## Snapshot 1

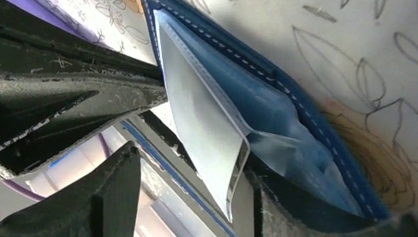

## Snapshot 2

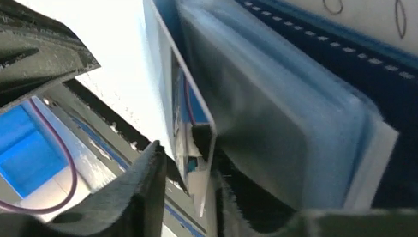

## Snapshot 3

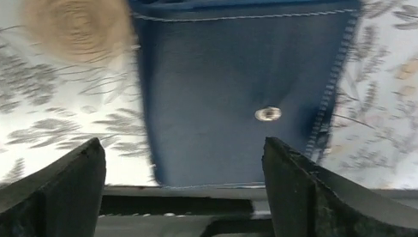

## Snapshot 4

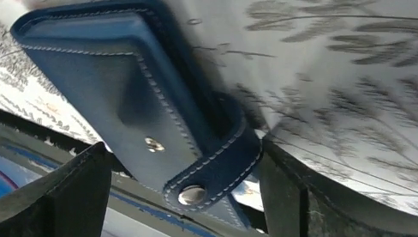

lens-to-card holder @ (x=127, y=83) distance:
12 cm
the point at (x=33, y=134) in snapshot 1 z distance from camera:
16 cm
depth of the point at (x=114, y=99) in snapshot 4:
14 cm
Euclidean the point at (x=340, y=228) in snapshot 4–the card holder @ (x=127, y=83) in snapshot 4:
8 cm
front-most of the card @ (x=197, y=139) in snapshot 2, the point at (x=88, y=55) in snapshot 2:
The card @ (x=197, y=139) in snapshot 2
